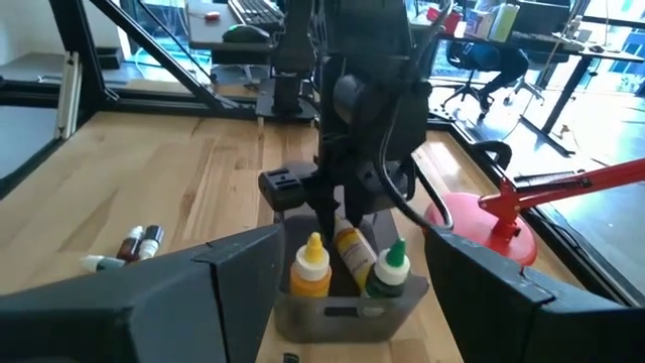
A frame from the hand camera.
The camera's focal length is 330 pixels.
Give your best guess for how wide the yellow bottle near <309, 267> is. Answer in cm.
3.0
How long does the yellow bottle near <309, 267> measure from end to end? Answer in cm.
5.0
